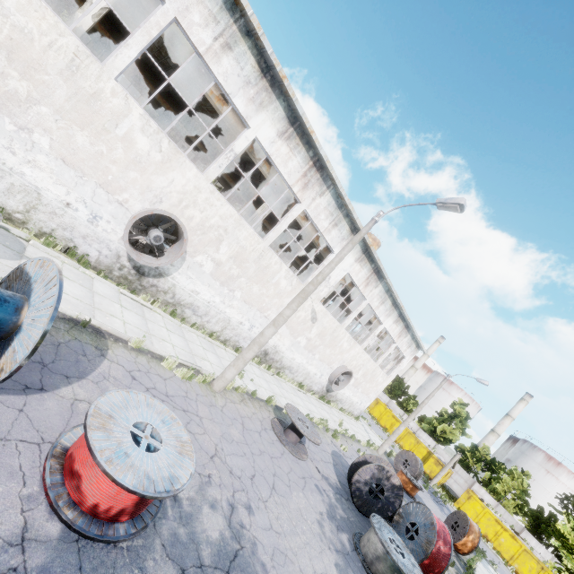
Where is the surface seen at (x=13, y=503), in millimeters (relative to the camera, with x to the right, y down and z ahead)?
(-3420, 2712, 3594)

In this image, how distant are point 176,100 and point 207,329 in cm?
2161

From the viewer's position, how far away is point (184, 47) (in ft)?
37.0

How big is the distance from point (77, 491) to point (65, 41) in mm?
10627

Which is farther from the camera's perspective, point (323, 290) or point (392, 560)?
point (323, 290)

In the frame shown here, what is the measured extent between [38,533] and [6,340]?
102 inches

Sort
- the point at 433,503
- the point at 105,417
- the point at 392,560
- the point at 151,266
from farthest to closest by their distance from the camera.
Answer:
the point at 433,503, the point at 151,266, the point at 392,560, the point at 105,417

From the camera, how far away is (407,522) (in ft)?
37.0

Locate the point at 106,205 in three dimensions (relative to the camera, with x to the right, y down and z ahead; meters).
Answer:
(-6.25, -2.81, 9.92)

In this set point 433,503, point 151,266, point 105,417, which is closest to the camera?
point 105,417

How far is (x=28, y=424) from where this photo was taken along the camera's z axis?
4.48 meters

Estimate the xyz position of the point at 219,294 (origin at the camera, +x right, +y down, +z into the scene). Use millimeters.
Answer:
(-3298, 371, 13977)

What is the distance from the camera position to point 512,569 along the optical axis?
88.1 feet

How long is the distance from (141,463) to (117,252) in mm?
8625

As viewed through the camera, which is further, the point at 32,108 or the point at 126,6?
the point at 126,6

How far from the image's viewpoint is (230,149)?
36.6ft

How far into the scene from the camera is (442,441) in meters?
44.8

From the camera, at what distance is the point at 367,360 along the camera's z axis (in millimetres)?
24875

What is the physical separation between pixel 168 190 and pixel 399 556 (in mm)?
14273

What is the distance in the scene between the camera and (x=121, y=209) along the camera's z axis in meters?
10.2

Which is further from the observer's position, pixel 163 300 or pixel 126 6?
pixel 126 6

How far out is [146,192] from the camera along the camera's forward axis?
10.4m

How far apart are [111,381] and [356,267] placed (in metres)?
14.9
